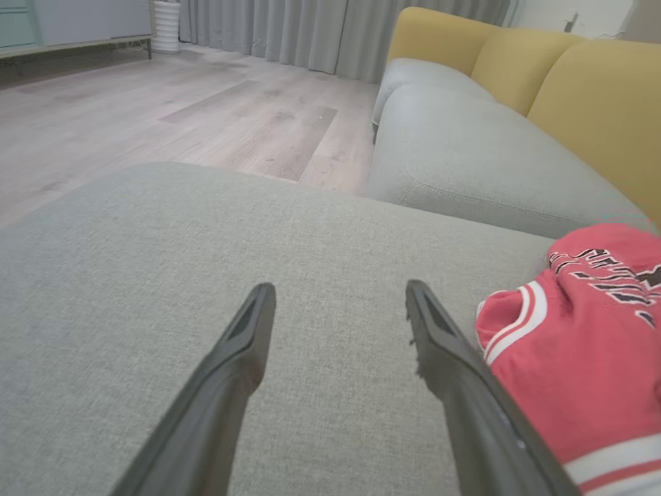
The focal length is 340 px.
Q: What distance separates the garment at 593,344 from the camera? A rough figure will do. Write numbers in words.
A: sixteen centimetres
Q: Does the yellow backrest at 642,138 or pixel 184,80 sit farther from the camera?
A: pixel 184,80
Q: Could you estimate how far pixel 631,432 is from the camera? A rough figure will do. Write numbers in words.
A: thirteen centimetres
